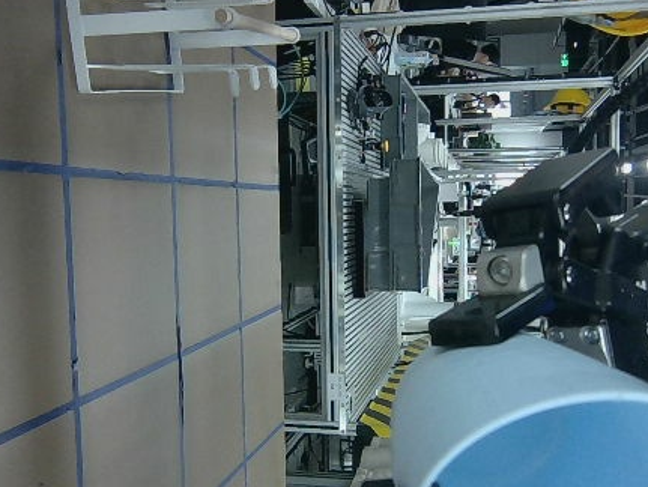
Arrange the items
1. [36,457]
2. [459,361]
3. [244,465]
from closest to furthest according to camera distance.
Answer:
1. [459,361]
2. [36,457]
3. [244,465]

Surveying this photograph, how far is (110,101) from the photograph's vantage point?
0.796 m

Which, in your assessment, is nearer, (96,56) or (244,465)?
(96,56)

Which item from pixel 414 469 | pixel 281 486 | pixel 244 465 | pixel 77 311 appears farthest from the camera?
pixel 281 486

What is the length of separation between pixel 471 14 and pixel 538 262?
168.7cm

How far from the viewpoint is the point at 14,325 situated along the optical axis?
63.6 centimetres

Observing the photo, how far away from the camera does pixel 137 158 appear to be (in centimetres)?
85.2

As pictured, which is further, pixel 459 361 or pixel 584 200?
pixel 584 200

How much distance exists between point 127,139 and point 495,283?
0.703m

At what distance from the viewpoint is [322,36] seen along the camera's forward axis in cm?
201.1

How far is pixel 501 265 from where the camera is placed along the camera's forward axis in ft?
0.654

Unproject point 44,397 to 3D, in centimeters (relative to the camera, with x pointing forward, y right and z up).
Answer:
(67.8, -27.1, -15.0)

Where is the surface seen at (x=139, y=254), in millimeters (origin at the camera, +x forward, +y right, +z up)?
(855, -225, -14)

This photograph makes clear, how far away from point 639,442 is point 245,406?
3.531 feet

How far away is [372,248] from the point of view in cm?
227.1

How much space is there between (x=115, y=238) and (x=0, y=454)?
10.68 inches

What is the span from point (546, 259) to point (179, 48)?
0.821 metres

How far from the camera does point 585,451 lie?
0.201 metres

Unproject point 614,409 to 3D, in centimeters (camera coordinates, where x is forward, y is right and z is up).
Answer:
(19.3, 8.2, -4.7)

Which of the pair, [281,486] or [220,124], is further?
[281,486]

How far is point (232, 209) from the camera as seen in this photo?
1149 millimetres

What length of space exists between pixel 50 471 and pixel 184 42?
0.553m

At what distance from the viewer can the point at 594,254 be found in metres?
0.233
